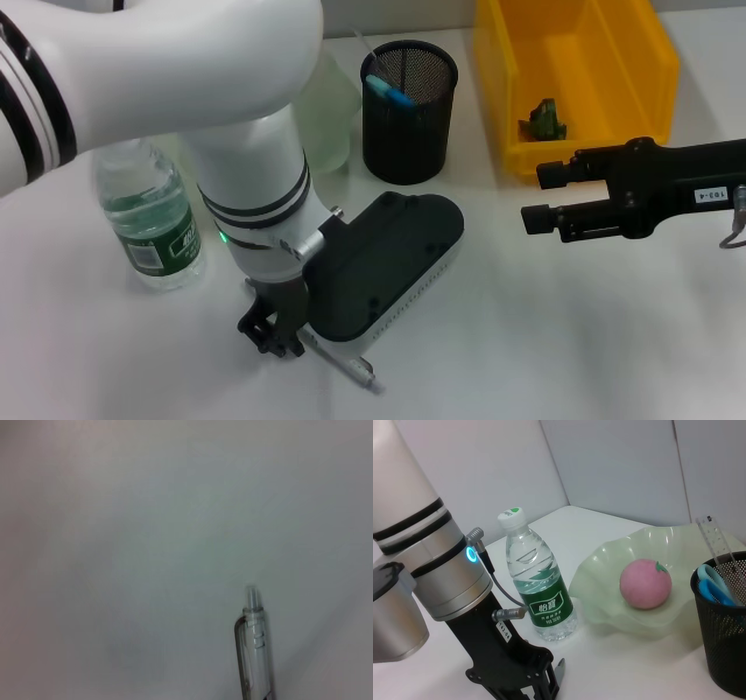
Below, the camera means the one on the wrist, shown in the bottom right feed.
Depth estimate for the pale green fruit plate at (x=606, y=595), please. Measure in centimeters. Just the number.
48.5
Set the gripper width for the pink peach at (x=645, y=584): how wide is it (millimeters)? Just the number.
63
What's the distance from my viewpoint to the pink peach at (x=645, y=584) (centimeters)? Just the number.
42.8
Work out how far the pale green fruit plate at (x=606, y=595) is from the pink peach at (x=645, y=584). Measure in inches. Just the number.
2.9
